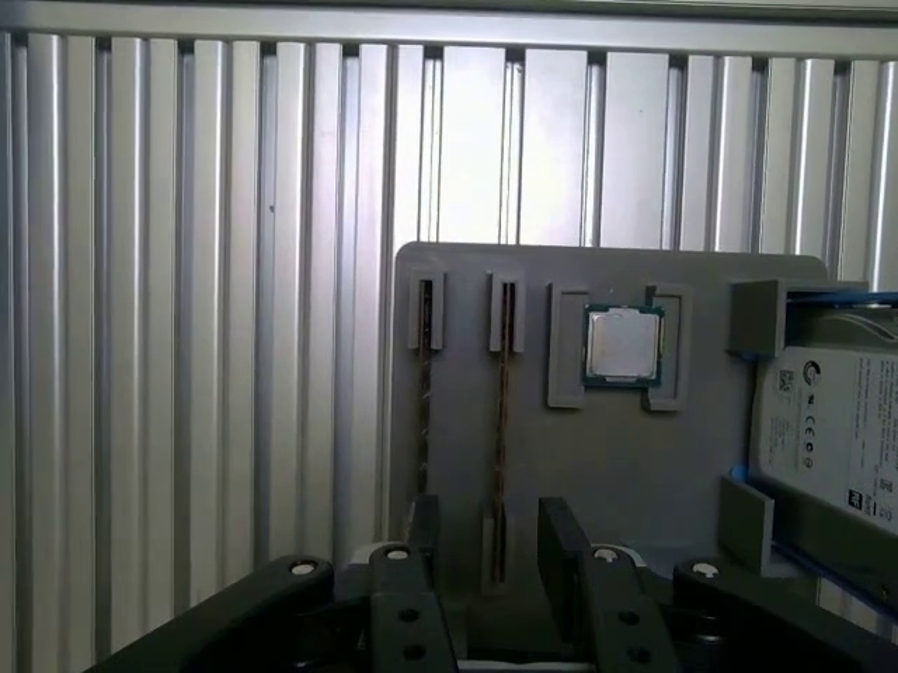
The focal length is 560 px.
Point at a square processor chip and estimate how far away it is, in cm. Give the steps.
Position in the image: (622, 351)
Edges: (622, 384), (624, 306)
Apparent size = √((624 − 622)² + (384 − 306)²) = 78 px
True size ≈ 3.6 cm
Depth = focal length × true size ÷ apparent size = 560 × 3.6 ÷ 78 = 25.8 cm
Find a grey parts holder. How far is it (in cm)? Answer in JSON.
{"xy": [637, 459], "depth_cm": 26.6}
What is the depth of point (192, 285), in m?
0.27
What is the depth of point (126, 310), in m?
0.27
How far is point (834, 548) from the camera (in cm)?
20.4
